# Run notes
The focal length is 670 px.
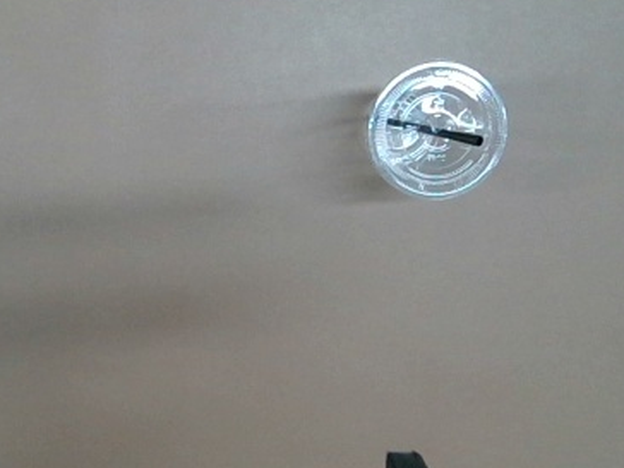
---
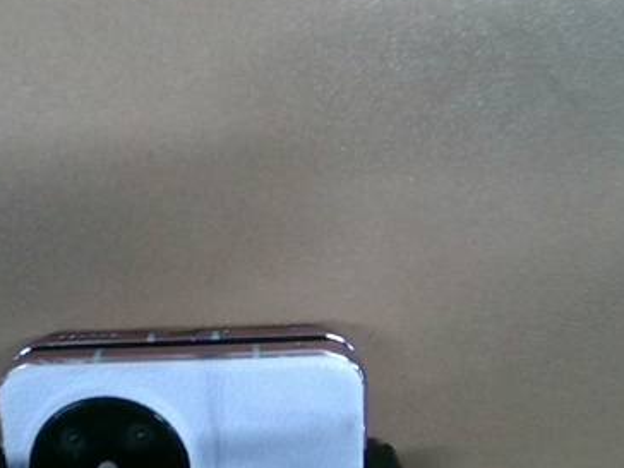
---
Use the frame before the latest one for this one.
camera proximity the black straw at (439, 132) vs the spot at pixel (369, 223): the black straw at (439, 132)
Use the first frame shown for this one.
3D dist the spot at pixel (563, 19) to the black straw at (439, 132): 8.4 inches
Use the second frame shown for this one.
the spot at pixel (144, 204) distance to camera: 5.3 inches
